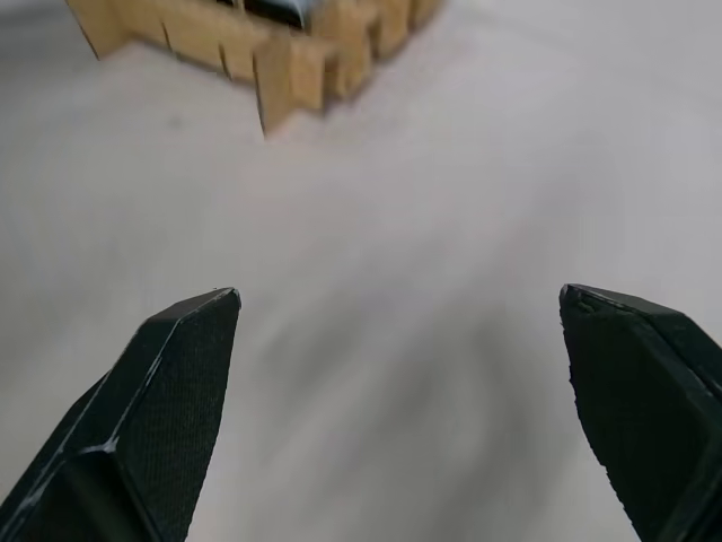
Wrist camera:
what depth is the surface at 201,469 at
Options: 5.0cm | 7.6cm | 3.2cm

7.6cm

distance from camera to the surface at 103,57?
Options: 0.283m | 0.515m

0.283m

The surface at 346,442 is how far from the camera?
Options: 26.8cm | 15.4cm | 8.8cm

15.4cm

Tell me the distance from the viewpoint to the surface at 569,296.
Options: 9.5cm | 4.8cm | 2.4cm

9.5cm

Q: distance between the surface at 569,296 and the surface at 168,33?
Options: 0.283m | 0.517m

0.283m

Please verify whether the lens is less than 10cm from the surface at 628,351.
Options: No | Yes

Yes

